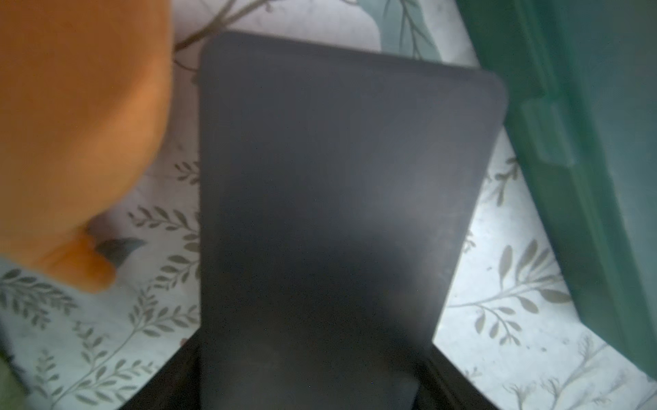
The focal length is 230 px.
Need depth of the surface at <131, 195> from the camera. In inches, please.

3.1 inches

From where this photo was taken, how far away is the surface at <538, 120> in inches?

2.4 inches

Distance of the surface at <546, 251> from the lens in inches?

3.3 inches

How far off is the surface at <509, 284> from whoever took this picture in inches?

3.5 inches

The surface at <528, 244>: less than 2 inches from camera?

no

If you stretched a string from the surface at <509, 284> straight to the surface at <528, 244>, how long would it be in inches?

0.7 inches

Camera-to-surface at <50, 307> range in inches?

3.6 inches

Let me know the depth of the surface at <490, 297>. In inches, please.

3.6 inches

